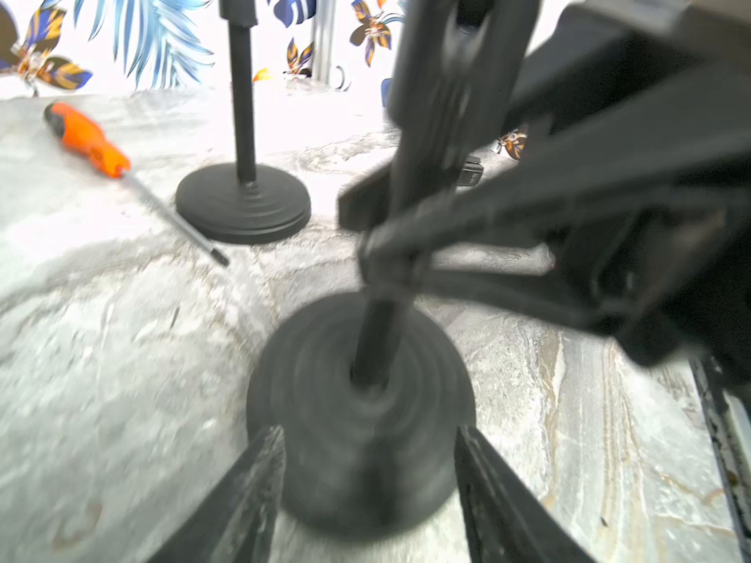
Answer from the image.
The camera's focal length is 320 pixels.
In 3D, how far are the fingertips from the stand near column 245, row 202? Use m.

0.221 m

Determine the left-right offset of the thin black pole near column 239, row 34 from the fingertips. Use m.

left by 0.086 m

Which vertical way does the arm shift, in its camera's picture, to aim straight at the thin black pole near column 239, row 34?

up

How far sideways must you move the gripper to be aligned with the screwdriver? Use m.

left by 0.256 m

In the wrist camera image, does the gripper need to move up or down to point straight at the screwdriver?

up

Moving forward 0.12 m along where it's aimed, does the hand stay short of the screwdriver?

yep

